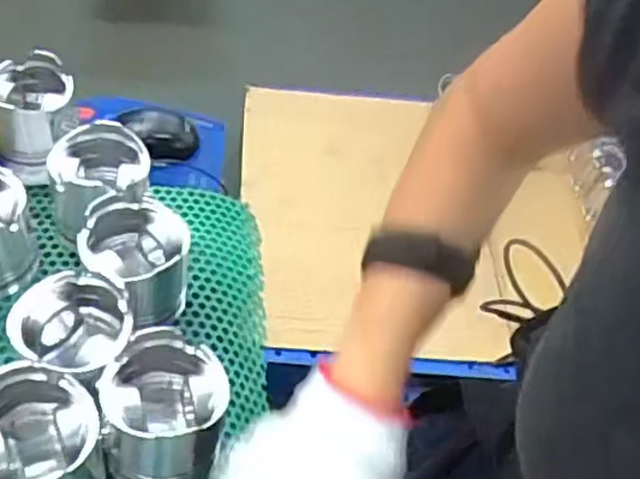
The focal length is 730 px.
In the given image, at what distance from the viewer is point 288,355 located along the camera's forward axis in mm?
1396

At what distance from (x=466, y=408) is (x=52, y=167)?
41.9 cm

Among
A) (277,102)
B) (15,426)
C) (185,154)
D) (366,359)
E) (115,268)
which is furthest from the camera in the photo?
(277,102)

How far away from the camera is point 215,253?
734 millimetres

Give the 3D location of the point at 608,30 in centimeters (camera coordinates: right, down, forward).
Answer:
(10.2, -7.5, 28.0)

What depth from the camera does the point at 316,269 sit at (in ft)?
5.683

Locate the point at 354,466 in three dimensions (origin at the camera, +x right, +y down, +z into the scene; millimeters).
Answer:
(18, 122, 396)

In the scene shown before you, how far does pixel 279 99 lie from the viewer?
5.991 ft

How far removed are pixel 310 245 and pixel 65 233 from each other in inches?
40.19

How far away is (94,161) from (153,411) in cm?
27.4

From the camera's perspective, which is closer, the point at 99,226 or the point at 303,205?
the point at 99,226

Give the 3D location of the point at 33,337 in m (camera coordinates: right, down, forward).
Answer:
(-0.230, 0.079, 0.564)

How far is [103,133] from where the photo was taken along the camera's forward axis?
0.690m

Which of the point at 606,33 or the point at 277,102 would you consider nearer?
the point at 606,33

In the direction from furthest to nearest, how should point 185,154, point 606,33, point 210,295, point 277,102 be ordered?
1. point 277,102
2. point 185,154
3. point 210,295
4. point 606,33

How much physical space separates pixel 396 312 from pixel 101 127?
39.3 cm

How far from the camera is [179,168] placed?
79.7 cm

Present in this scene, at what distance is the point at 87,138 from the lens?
68.7cm

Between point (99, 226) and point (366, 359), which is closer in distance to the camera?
point (366, 359)

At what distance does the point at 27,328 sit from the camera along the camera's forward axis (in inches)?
22.00

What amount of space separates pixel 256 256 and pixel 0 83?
32.9 centimetres

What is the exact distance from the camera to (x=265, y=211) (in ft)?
5.397

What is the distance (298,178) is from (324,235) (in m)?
0.200
